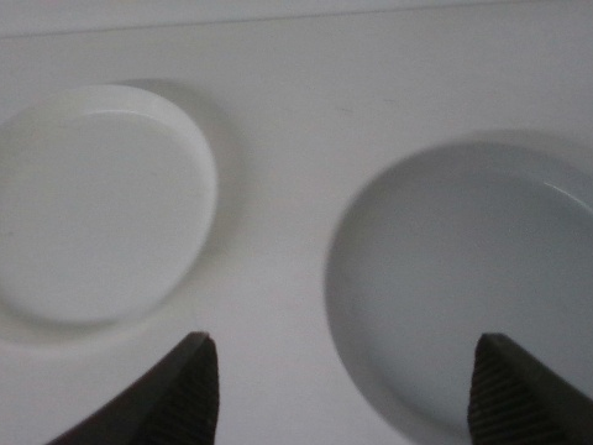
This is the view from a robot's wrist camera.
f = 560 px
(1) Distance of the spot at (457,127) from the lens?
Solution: About 37.0 cm
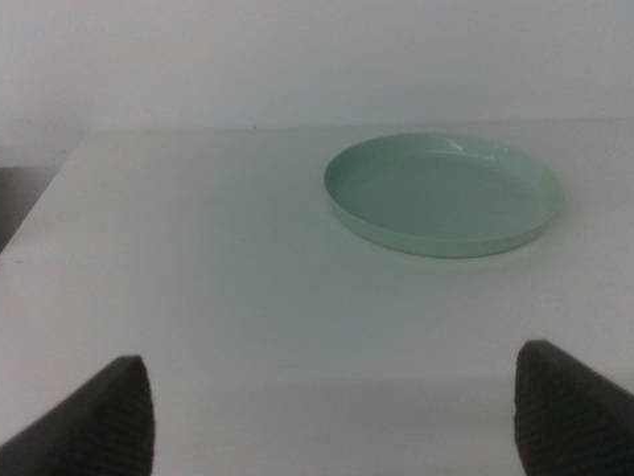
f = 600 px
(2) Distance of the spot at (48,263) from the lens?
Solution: About 42.4 cm
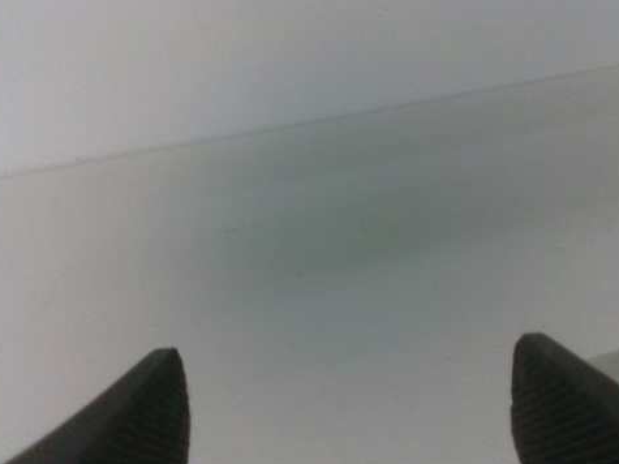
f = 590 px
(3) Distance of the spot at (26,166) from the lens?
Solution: About 56.0 cm
